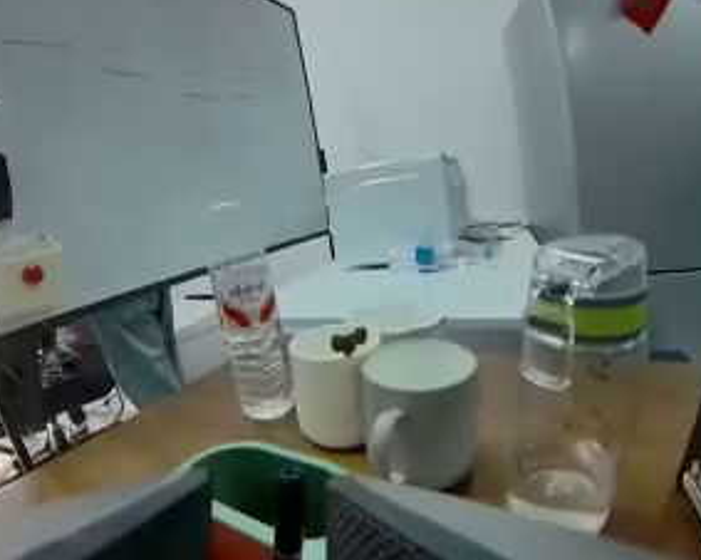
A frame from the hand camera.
| the spot at (253, 271) z distance from camera | 35.2 cm. |
| the spot at (13, 216) observed depth | 46.2 cm. |
| depth of the spot at (172, 234) | 78.7 cm. |
| the spot at (199, 253) vs the spot at (350, 405) nearer camera | The spot at (350, 405). |
| estimated depth of the spot at (50, 402) | 101.1 cm. |
| sensor-to-spot at (263, 73) distance | 113.6 cm. |
| direct distance the spot at (350, 405)–the spot at (199, 253) | 69.0 cm. |
